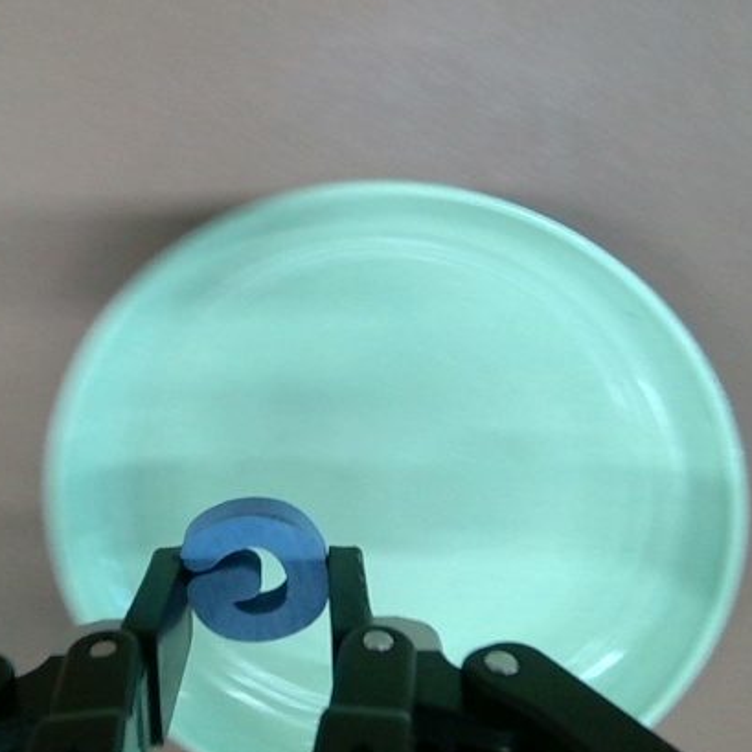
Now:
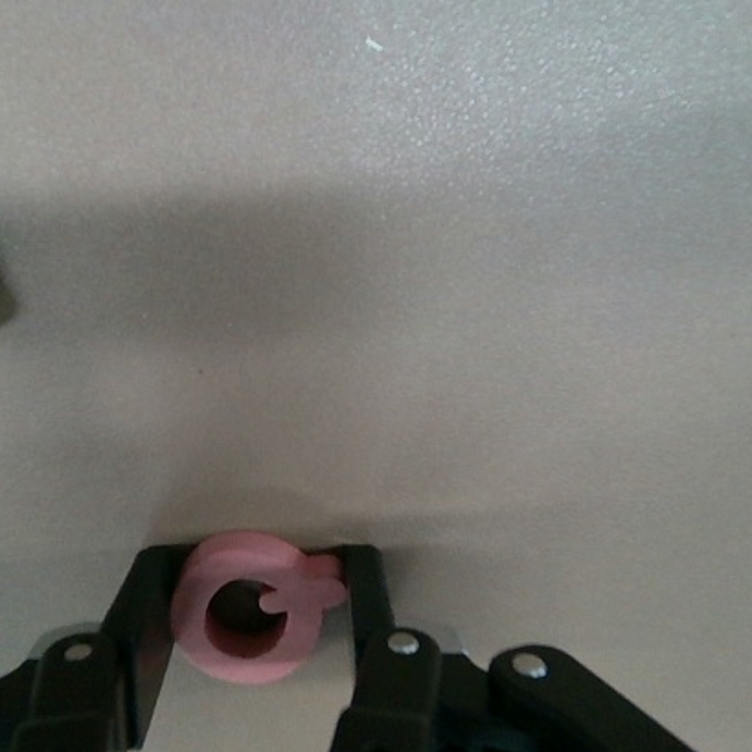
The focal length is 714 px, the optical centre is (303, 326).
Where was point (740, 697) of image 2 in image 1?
out of view
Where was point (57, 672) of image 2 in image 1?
on the gripper
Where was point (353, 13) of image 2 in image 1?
out of view
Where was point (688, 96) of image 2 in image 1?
out of view
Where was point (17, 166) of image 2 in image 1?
out of view
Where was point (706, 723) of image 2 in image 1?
out of view
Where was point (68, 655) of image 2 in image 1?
on the gripper
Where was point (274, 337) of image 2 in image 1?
out of view
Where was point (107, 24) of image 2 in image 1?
out of view
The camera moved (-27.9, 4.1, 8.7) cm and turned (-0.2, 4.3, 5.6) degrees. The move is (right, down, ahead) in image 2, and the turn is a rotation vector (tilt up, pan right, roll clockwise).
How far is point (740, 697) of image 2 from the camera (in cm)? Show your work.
Match in image 1: out of view, so can't triangulate
Depth by eye ~ 16.2 cm
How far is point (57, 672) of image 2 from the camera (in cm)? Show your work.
Match in image 1: it moves with the camera, so can't triangulate
Depth by eye ~ 11.0 cm
